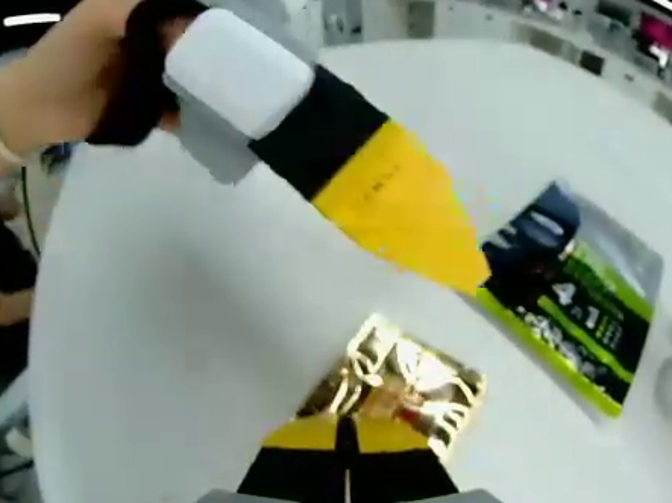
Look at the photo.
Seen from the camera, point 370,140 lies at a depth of 8.7 cm.
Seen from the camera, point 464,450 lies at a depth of 10.4 cm.
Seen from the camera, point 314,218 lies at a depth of 20.0 cm.
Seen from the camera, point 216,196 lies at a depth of 22.6 cm.
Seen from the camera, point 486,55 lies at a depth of 52.9 cm.
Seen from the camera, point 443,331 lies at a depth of 14.3 cm.
